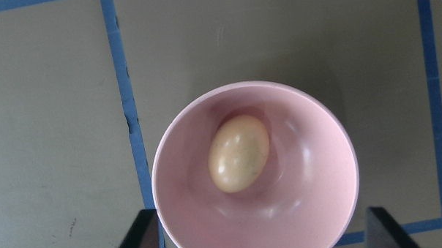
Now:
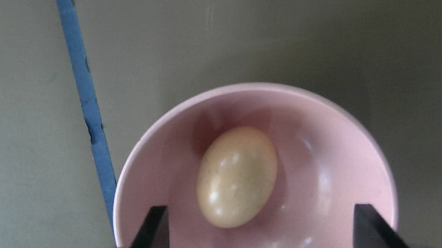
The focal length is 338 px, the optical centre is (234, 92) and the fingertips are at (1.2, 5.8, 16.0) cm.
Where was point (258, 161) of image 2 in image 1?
[255, 141]
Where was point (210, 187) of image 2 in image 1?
[218, 162]
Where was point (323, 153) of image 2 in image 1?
[306, 136]
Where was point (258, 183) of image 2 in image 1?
[254, 158]
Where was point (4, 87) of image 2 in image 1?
[64, 90]
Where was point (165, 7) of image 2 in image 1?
[186, 29]
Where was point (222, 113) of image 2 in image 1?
[228, 105]
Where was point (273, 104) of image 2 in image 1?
[266, 98]
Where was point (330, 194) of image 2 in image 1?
[311, 168]
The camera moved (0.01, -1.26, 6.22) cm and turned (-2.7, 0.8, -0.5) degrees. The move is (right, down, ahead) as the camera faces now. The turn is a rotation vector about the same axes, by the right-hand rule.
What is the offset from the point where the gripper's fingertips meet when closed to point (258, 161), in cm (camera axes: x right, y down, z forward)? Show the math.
Match in image 1: (255, 141)
Lens distortion: small
Corrected for the turn = (255, 141) rotated by (2.7, -0.8, 0.5) degrees = (250, 125)
Parallax in y = 125 − 161 = -36 px
Pixels from centre = 125 − 92 = 33 px
Depth = (focal length × move down − pixels from centre × move ahead) ÷ parallax = (338 × (-1.26) − 33 × 6.22) ÷ (-36) = (-425.88 − 205.26) ÷ (-36) = -631.14 ÷ (-36) = 17.5 cm
Right of the camera = (x − centre x) × depth ÷ focal length = (258 − 234) × 17.5 ÷ 338 = 1.2 cm
Down from the camera = (y − centre y) × depth ÷ focal length = (161 − 92) × 17.5 ÷ 338 = 3.6 cm
From the fingertips = (right, down, depth) − fingertips = (1.2, 3.6, 17.5) − (1.2, 5.8, 16.0) = (0.0, -2.2, 1.5) cm
Is that point where the fingertips would close? no
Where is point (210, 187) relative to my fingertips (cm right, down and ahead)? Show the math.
Match in image 1: (218, 162)
Lens distortion: small
Corrected for the turn = (218, 162) rotated by (2.7, -0.8, 0.5) degrees = (213, 145)
Parallax in y = 145 − 187 = -42 px
Pixels from centre = 145 − 92 = 53 px
Depth = (focal length × move down − pixels from centre × move ahead) ÷ parallax = (338 × (-1.26) − 53 × 6.22) ÷ (-42) = (-425.88 − 329.66) ÷ (-42) = -755.54 ÷ (-42) = 18.0 cm
Right of the camera = (x − centre x) × depth ÷ focal length = (210 − 234) × 18.0 ÷ 338 = -1.3 cm
Down from the camera = (y − centre y) × depth ÷ focal length = (187 − 92) × 18.0 ÷ 338 = 5.1 cm
From the fingertips = (right, down, depth) − fingertips = (-1.3, 5.1, 18.0) − (1.2, 5.8, 16.0) = (-2.5, -0.7, 2.0) cm
Is that point where the fingertips would close? no
